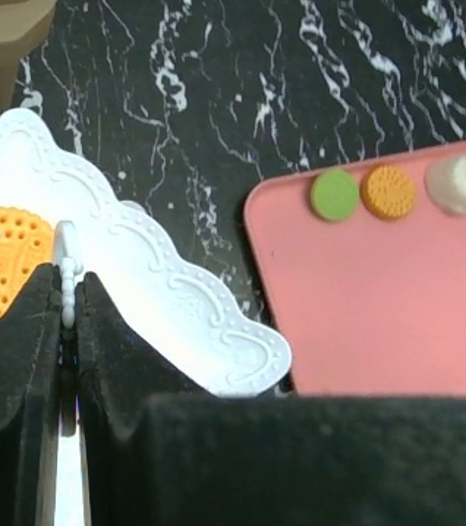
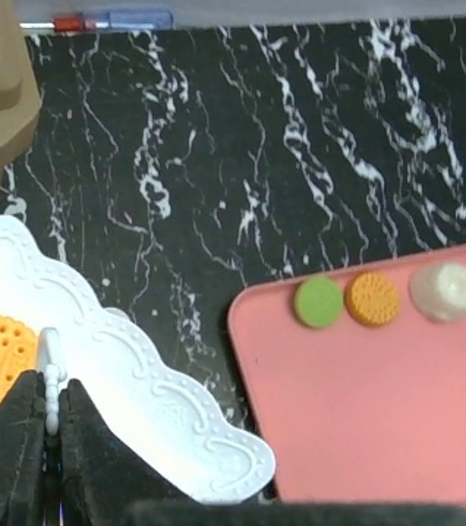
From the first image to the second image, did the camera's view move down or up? up
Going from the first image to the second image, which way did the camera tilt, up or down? up
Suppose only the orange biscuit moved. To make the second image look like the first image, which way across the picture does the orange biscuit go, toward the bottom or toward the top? toward the top
